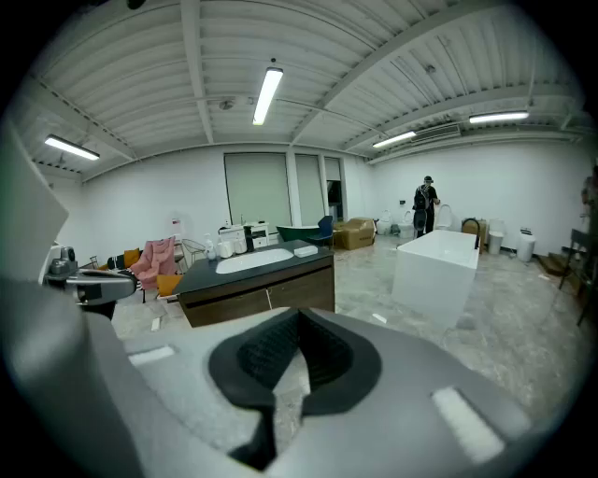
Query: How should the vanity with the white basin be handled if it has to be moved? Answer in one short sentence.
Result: It looks bulky, so support it from the base with enough help and avoid knocking the basin or countertop.
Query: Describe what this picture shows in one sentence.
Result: A fisheye view past a gripper shows a white-walled room with a marble-patterned floor, where a person in dark clothes stands in the background among bathroom fixtures and assorted furniture.
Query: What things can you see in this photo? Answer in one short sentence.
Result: I can see a dark-topped vanity with a white basin, a large white block-like unit, a pink-covered chair, a brown wrapped item, a person in dark clothes and ceiling lights.
Query: nearer the camera? pixel (236,286) or pixel (274,128)
Result: pixel (236,286)
Query: Is the counter located at (251,272) nearer than 47 centimetres to the camera or not?
Result: no
